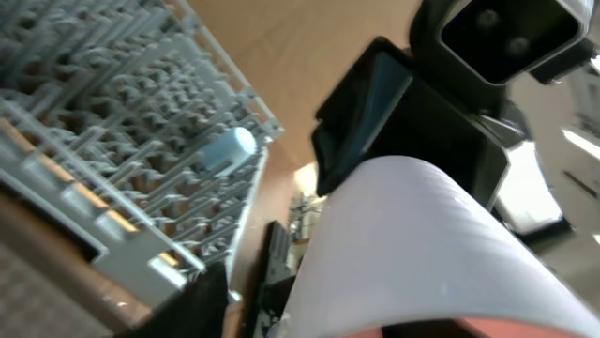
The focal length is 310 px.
1. distance from camera to point (x=139, y=286), in inches? Tell me briefly.
Along the camera's viewing axis, point (x=139, y=286) is 13.9 inches out.
2. From this vantage point, how far off is point (x=471, y=162), in inches? Tell me briefly.
Looking through the camera, point (x=471, y=162) is about 6.4 inches away.
3. I need the actual distance from point (x=332, y=171) to point (x=471, y=162), not the on-screen one. (Unit: inches) Tell me briefly.
The actual distance between point (x=332, y=171) and point (x=471, y=162) is close to 3.4 inches.
4. Which has the lower depth value, point (x=239, y=105) or point (x=522, y=41)? Tell me briefly.
Of point (x=239, y=105) and point (x=522, y=41), the one in front from the camera's view is point (x=522, y=41).
